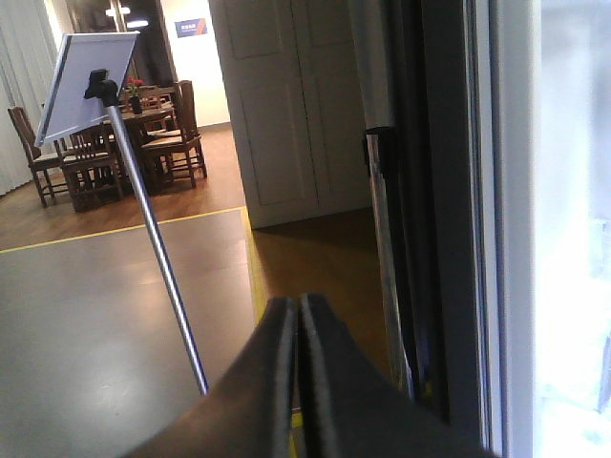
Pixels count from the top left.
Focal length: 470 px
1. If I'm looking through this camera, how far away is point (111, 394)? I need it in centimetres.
173.7
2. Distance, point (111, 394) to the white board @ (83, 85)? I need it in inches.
49.1
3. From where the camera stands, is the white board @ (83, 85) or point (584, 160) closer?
point (584, 160)
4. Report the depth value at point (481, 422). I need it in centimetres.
47.0
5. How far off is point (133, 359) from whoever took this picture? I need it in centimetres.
193.5
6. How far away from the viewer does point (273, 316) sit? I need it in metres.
0.105
